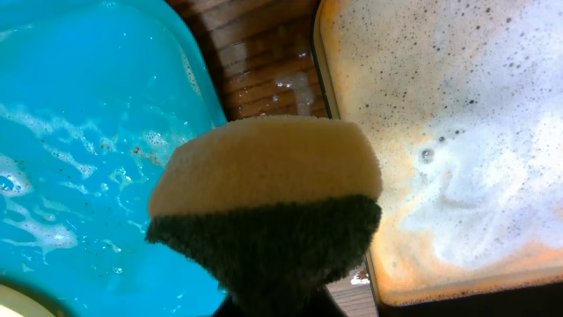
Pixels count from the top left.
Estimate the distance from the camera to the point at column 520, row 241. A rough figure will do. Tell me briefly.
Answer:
The depth of the point at column 520, row 241 is 21cm.
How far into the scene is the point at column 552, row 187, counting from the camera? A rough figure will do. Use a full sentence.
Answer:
The point at column 552, row 187 lies at roughly 18cm from the camera.
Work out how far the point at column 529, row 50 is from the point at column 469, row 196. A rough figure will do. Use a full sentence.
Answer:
Measured in 3D, the distance from the point at column 529, row 50 to the point at column 469, row 196 is 9cm.
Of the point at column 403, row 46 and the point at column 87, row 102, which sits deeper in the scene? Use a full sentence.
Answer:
Comparing the point at column 87, row 102 and the point at column 403, row 46, the more distant object is the point at column 87, row 102.
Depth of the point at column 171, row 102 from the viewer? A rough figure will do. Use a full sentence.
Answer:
In this image, the depth of the point at column 171, row 102 is roughly 17cm.
